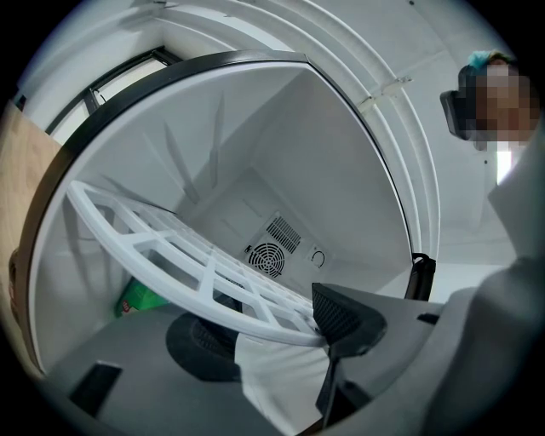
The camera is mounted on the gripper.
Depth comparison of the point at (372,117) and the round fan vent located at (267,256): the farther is the point at (372,117).
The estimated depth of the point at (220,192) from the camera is 23.3cm.
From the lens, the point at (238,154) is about 16.6cm away.
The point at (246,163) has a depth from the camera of 23.0cm.
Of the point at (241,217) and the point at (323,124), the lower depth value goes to the point at (323,124).
